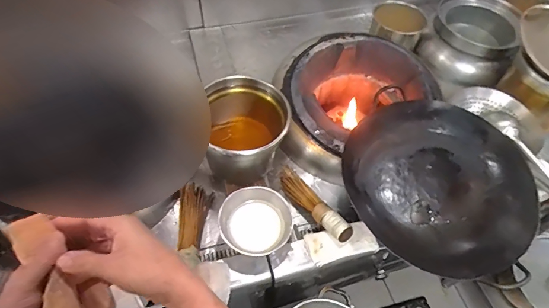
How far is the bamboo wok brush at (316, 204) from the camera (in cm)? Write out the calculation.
Opposite edges: (280, 173), (349, 239)
Real size across the view ≈ 25.1 cm
Size in pixels = √((349 − 280)² + (239 − 173)²) = 95 px
Focal length ≈ 350 px
Distance from the camera = focal length × real size ÷ size in pixels = 350 × 25.1 ÷ 95 = 92.5 cm
